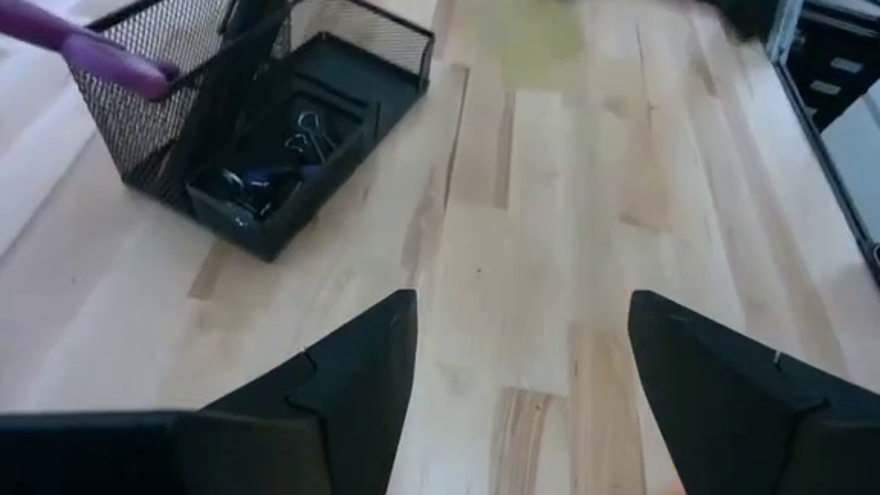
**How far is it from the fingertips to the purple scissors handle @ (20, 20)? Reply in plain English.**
269 millimetres in a straight line.

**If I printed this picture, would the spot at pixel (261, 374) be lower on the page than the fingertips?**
Yes.

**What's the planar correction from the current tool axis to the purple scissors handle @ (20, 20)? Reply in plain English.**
You'd move 219 millimetres to the left and 66 millimetres up.

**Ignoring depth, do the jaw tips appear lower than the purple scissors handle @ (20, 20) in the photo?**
Yes.

